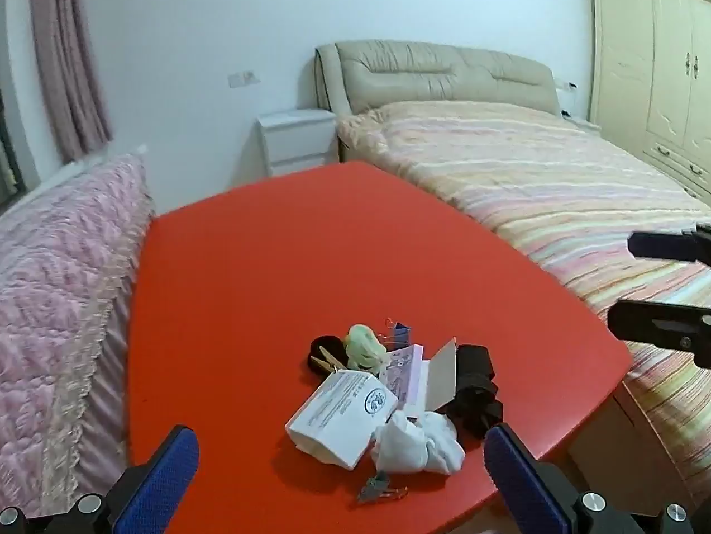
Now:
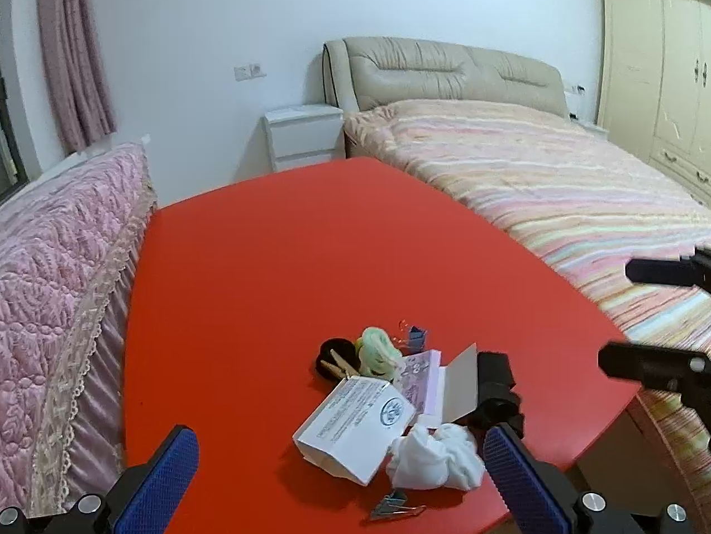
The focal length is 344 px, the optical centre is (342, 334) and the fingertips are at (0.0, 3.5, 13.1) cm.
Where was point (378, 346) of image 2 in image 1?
[364, 342]
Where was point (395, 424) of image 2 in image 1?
[378, 412]
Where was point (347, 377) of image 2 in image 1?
[335, 371]
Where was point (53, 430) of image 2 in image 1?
[63, 426]
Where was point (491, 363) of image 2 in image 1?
[471, 356]
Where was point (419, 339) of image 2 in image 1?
[403, 335]
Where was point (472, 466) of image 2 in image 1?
[451, 450]
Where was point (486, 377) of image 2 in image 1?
[466, 369]
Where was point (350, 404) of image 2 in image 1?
[337, 395]
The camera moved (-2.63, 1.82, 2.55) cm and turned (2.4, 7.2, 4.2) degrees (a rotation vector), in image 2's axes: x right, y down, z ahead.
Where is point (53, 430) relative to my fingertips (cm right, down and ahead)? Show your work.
Match in image 1: (63, 426)
Lens distortion: too large to triangulate
Depth ~ 20.8 cm
Right of the camera ~ -24.8 cm
Down from the camera ~ 8.2 cm
Offset = (right, down, depth) - fingertips = (-24.8, 8.2, 20.8) - (0.0, 3.5, 13.1) = (-24.8, 4.7, 7.7) cm
Between the fingers? no
